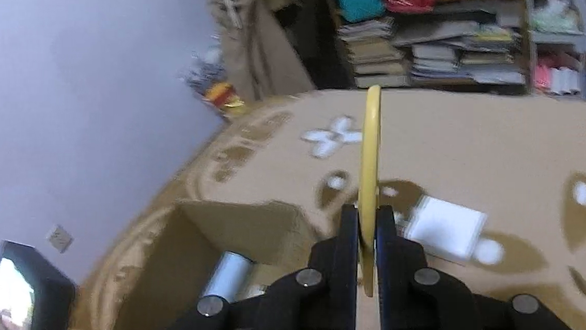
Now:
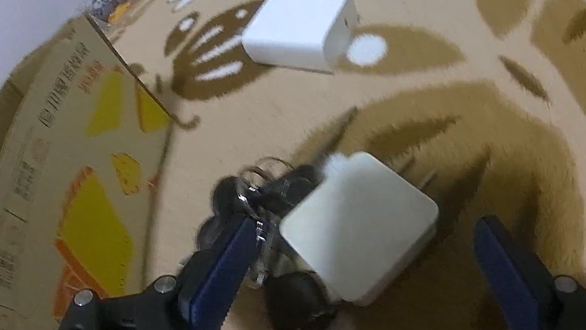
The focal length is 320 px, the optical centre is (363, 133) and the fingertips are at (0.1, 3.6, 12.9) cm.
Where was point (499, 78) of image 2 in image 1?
[566, 282]
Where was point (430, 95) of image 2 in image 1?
[525, 290]
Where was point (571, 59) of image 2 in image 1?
out of view
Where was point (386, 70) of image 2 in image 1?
[500, 269]
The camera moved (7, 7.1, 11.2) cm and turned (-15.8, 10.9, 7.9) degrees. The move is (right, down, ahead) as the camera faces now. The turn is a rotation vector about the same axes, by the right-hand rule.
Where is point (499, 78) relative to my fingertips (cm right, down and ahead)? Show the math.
In image 1: (566, 282)
Lens distortion: too large to triangulate
Depth ≈ 16.2 cm
Right of the camera ≈ 7.4 cm
Down from the camera ≈ -3.0 cm
Offset = (right, down, depth) - fingertips = (7.4, -3.0, 16.2) - (0.1, 3.6, 12.9) = (7.3, -6.6, 3.3) cm
Between the fingers? no
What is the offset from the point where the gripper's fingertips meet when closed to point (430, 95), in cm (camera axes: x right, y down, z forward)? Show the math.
In image 1: (525, 290)
Lens distortion: too large to triangulate
Depth ≈ 16.7 cm
Right of the camera = (x - centre x) * depth / focal length = (430 - 363) * 16.7 / 320 = 3.5 cm
Down from the camera = (y - centre y) * depth / focal length = (95 - 133) * 16.7 / 320 = -2.0 cm
Offset = (right, down, depth) - fingertips = (3.5, -2.0, 16.7) - (0.1, 3.6, 12.9) = (3.4, -5.6, 3.8) cm
Between the fingers? no
